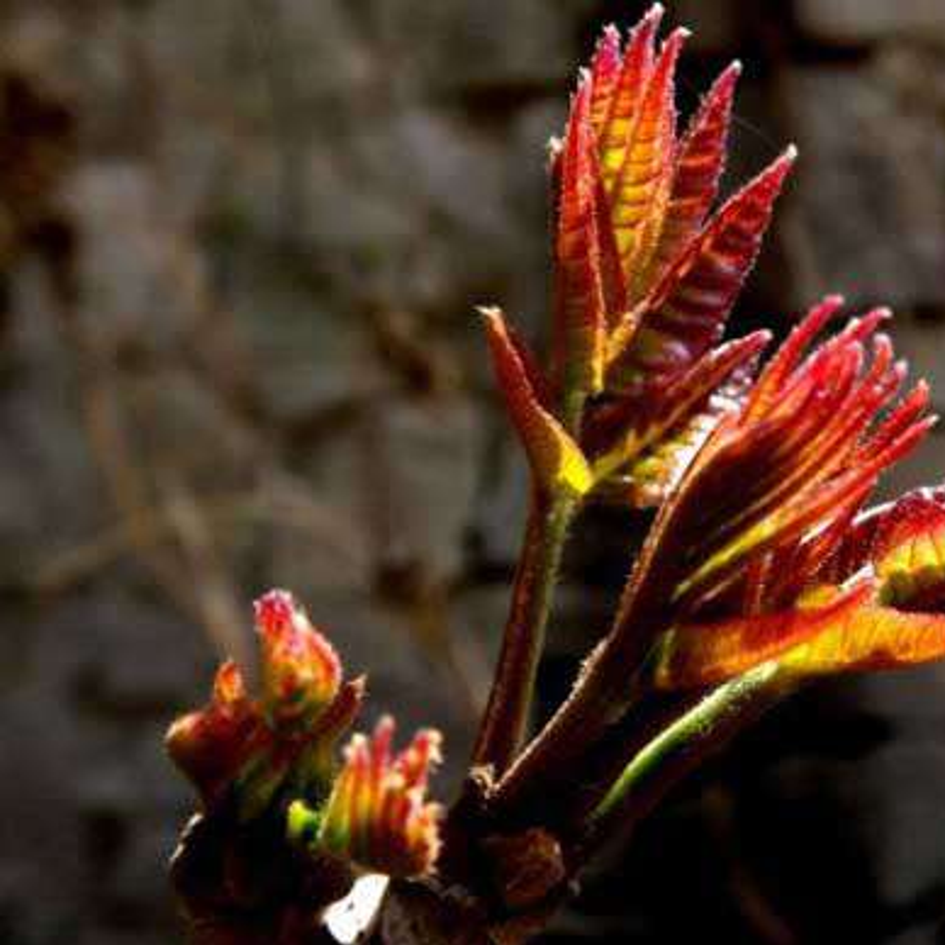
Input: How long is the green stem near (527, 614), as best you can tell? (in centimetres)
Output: 2.3
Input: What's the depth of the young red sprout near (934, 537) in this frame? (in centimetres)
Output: 16.4
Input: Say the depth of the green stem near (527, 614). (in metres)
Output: 0.165
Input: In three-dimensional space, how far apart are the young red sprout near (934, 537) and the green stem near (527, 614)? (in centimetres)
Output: 2.5
